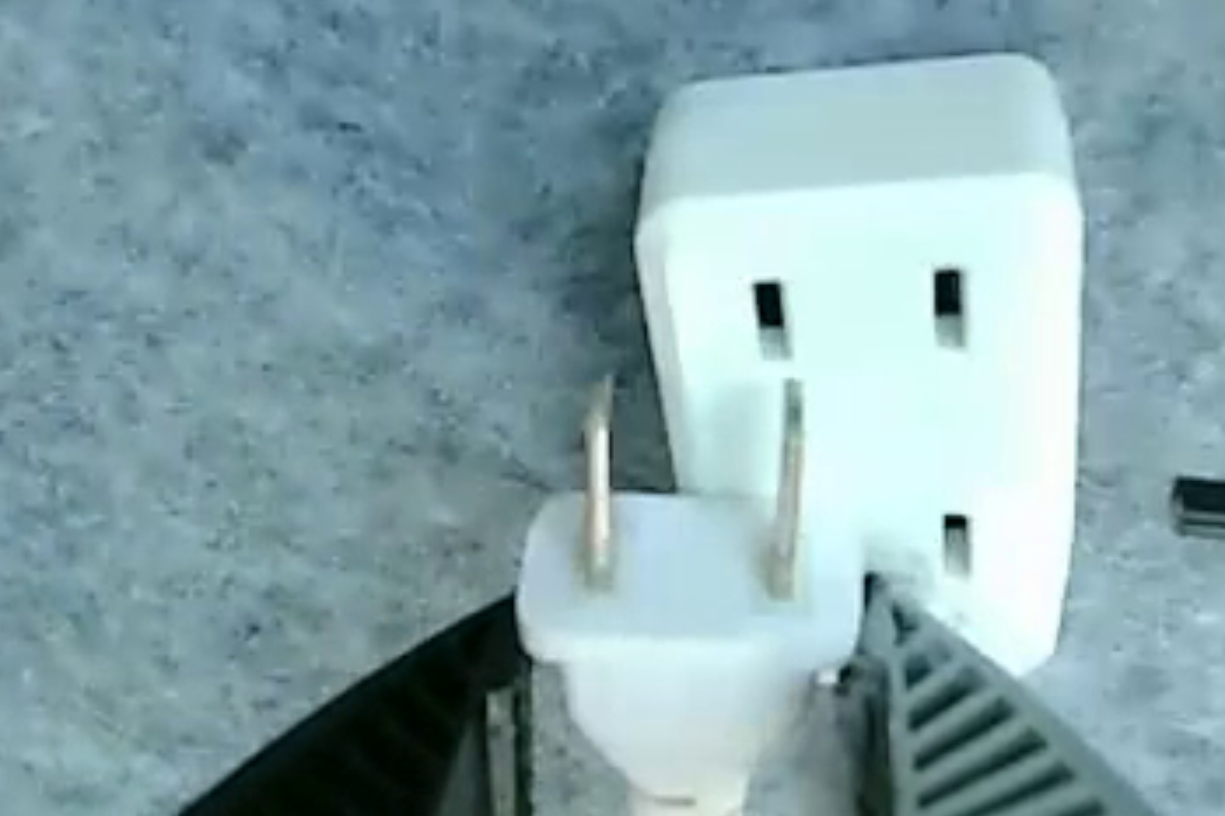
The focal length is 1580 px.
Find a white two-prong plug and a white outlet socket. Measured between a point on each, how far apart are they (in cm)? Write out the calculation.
White two-prong plug: at (663, 660), depth ≈ 12.1 cm
White outlet socket: at (862, 309), depth ≈ 11.4 cm
Difference in the image plane ≈ 3.0 cm
Depth difference = 12.1 − 11.4 = 0.7 cm
Distance = √(difference in the image plane² + depth difference²) = √(3.0² + 0.7²) = 3.1 cm
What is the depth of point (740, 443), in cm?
12.5
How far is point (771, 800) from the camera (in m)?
0.167
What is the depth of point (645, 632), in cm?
12.1
